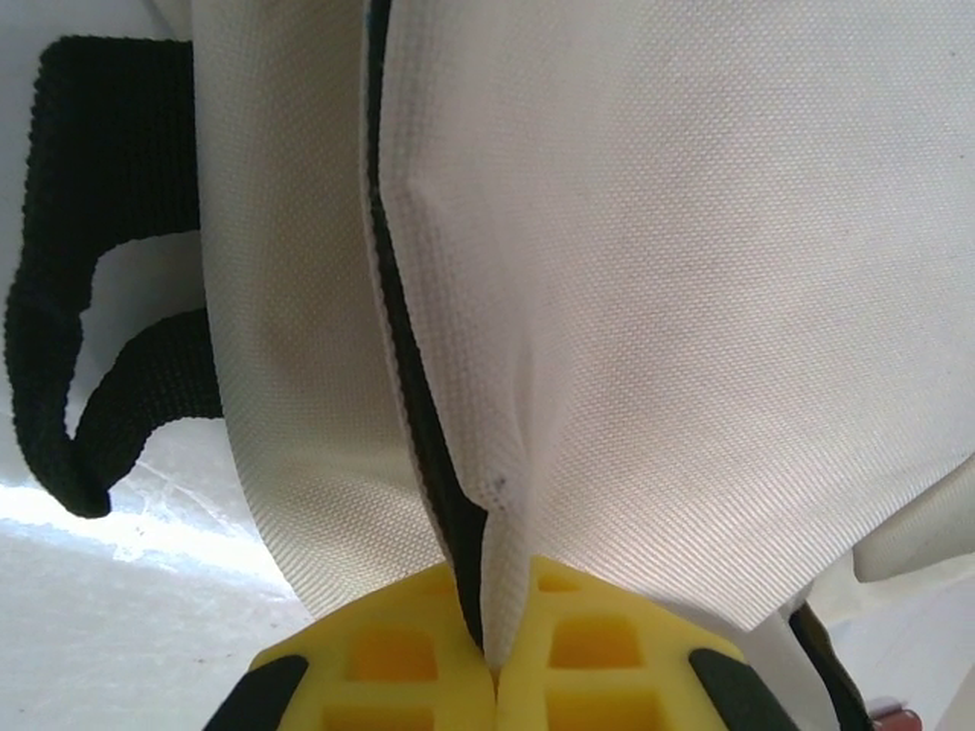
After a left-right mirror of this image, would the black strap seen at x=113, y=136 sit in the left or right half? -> right
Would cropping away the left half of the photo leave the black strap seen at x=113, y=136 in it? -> no
